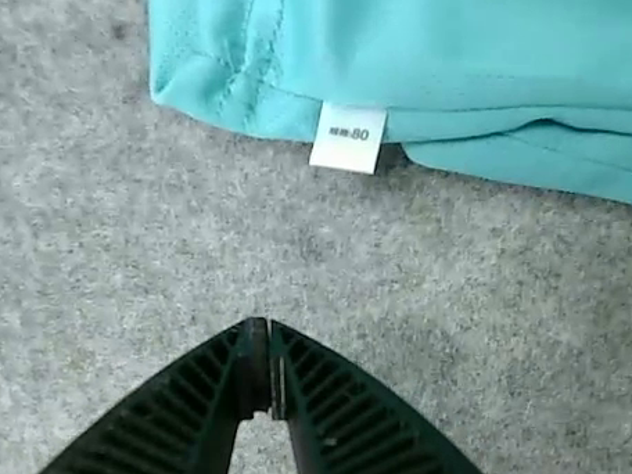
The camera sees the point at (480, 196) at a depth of 16.7 centimeters.
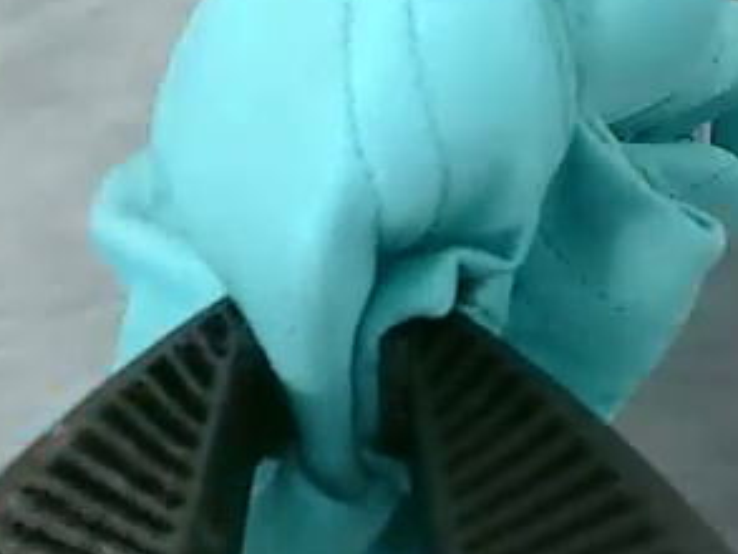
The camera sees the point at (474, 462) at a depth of 10.4 centimeters.
